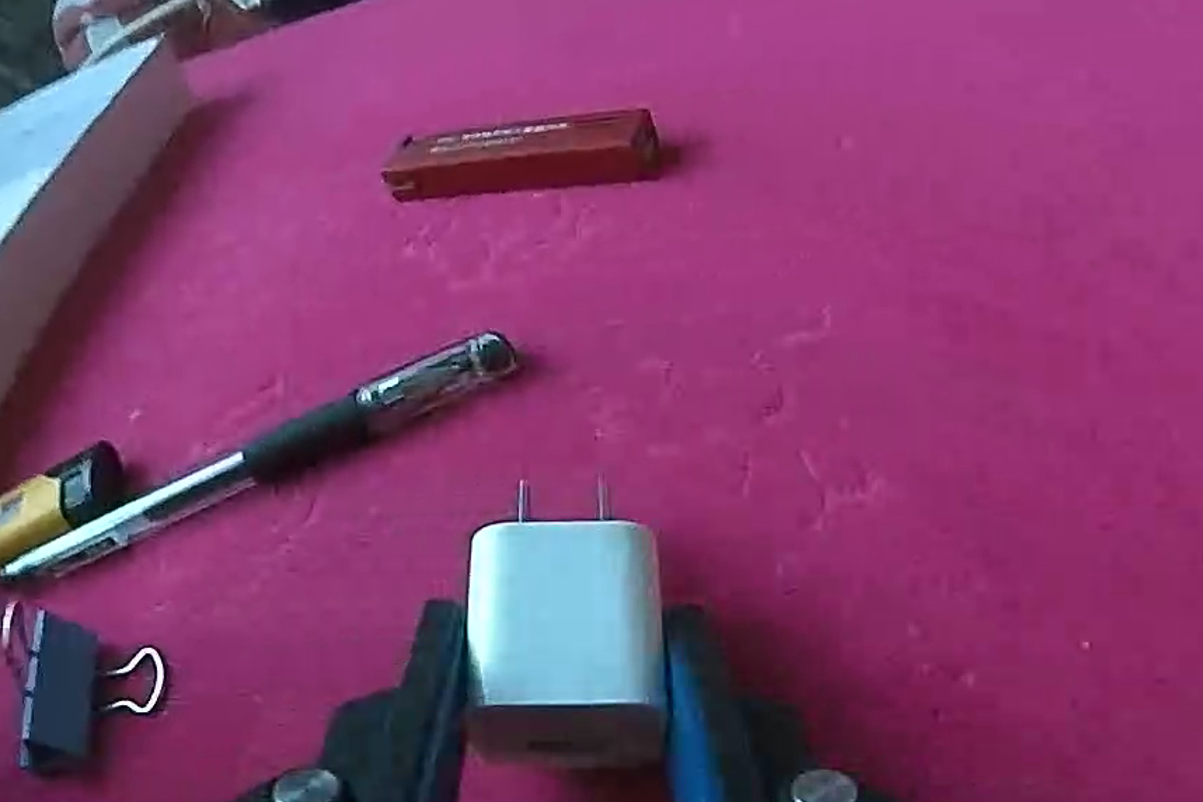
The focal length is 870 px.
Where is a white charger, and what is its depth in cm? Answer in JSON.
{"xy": [565, 638], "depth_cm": 10.8}
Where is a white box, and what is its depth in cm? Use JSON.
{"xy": [11, 295], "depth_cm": 25.8}
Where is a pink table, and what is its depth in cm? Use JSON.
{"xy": [1133, 365], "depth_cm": 13.1}
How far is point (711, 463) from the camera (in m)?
0.151
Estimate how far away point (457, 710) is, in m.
0.099
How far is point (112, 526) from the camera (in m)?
0.186
